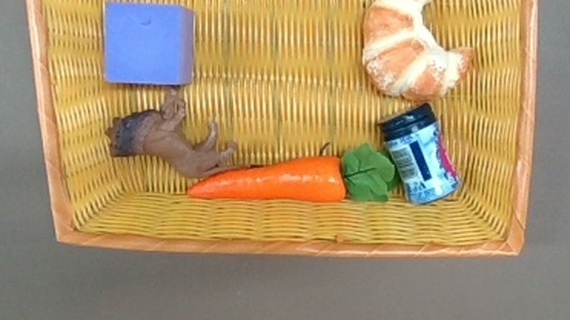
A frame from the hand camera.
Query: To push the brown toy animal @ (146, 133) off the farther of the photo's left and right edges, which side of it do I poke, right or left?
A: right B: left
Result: B
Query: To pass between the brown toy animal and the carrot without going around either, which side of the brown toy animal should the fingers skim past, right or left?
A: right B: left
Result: A
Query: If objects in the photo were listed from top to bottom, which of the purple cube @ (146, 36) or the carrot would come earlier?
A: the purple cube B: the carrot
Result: A
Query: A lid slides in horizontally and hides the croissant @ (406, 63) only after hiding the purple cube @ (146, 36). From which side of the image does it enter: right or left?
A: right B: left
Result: B
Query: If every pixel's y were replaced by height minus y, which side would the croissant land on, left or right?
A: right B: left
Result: A
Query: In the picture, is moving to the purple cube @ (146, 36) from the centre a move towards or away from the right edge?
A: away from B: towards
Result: A
